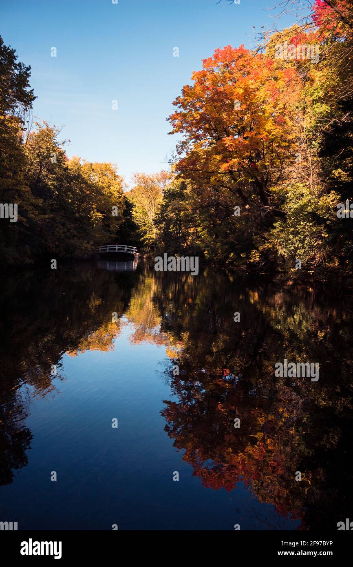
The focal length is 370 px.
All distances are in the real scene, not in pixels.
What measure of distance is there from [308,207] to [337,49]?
257 inches

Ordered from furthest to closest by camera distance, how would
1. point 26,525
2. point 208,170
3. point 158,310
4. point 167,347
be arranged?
point 208,170 → point 158,310 → point 167,347 → point 26,525

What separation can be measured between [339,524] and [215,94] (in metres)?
22.8

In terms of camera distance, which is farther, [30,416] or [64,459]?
[30,416]

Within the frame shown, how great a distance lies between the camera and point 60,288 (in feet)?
69.7

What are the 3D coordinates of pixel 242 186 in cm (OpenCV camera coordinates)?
(542, -797, 3058)

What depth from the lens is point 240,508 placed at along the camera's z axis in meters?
3.96

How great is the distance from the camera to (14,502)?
385 centimetres

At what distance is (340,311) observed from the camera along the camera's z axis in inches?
613

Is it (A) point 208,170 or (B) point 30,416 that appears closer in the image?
(B) point 30,416

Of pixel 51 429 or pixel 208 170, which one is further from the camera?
pixel 208 170

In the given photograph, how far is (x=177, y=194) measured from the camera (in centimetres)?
4894

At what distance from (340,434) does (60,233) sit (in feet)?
125

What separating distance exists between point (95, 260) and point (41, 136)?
69.1 feet

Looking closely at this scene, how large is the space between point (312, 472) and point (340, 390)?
2958 millimetres

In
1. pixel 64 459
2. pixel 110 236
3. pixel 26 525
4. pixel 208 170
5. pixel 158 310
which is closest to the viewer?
pixel 26 525

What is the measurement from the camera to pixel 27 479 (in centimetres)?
422

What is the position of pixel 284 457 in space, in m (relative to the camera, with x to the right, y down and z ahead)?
(1.40, 2.25, 4.80)

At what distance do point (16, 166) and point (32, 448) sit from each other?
21.6 meters

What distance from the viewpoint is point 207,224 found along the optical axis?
38094 millimetres

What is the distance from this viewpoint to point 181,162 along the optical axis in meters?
25.4

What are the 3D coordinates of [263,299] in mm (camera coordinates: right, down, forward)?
(4349, 781, 18469)

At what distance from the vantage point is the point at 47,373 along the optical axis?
7715 millimetres
